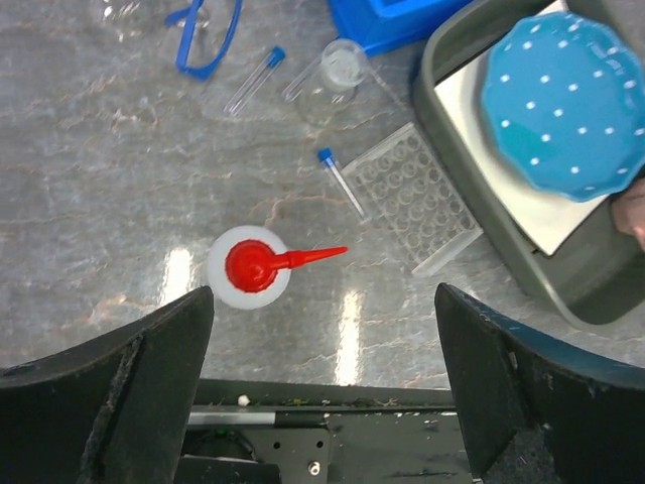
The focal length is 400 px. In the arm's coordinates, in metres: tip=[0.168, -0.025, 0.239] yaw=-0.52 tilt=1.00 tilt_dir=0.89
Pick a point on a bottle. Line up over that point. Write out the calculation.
Bottle: at (249, 262)
Where the gripper would land: (282, 288)
Offset right in the image ≈ -0.024 m
Offset up in the image ≈ 0.015 m
Image right, in the arm's axes = (cos(yaw), sin(yaw)) = (cos(-0.52), sin(-0.52)) = (0.868, -0.497)
Image up, in the arm's axes = (-sin(yaw), cos(yaw)) = (0.497, 0.868)
Move = offset right * image right + offset up * image up = -0.024 * (0.868, -0.497) + 0.015 * (0.497, 0.868) = (-0.013, 0.025) m
New position = tip + move = (0.168, -0.025) + (-0.013, 0.025) = (0.155, 0.000) m
Distance to move = sqrt((-0.013)^2 + 0.025^2) = 0.028 m
Lined up to begin with (within 0.02 m)? 0.028 >= 0.02, so no
